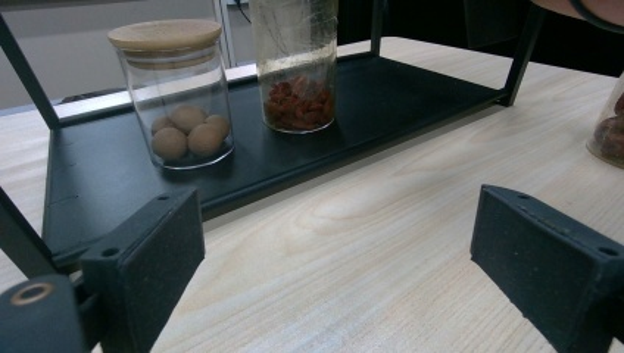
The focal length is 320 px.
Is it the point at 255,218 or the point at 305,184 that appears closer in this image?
the point at 255,218

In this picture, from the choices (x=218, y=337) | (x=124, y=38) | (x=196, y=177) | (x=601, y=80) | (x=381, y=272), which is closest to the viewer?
(x=218, y=337)

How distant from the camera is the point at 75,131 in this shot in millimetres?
278

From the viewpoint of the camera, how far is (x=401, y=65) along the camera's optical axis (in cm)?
41.2

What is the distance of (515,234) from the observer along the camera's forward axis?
0.234 feet

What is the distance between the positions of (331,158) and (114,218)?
0.140 meters

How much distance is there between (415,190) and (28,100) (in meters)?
1.643

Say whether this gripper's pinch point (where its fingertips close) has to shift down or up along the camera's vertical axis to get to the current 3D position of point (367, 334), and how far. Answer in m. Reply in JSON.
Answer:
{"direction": "down", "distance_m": 0.059}

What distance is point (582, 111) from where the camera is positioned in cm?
30.7

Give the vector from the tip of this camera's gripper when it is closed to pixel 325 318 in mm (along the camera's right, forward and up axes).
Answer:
(-3, 26, -55)

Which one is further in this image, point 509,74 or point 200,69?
point 509,74

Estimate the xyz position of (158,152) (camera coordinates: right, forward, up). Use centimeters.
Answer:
(-10.6, 21.9, 1.7)

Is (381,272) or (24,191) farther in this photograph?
(24,191)

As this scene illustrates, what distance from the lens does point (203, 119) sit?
21.2 cm

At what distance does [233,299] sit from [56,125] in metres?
0.256

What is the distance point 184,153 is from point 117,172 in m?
0.052

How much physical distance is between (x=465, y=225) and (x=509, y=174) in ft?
0.236

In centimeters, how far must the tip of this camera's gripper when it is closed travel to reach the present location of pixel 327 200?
9.3

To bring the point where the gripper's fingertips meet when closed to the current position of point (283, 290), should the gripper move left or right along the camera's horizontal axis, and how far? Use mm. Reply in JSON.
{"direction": "left", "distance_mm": 23}

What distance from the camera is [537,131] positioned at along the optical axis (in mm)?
275

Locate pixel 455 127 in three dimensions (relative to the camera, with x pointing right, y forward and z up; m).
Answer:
(0.129, 0.286, 0.045)

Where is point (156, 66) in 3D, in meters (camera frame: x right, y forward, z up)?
(-0.090, 0.185, 0.064)

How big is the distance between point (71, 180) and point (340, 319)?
0.202 m

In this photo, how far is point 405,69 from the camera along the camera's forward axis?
0.397 meters

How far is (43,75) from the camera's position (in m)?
1.269

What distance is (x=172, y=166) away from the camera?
0.734 feet

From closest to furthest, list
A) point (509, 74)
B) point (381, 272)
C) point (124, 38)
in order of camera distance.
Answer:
point (381, 272)
point (124, 38)
point (509, 74)
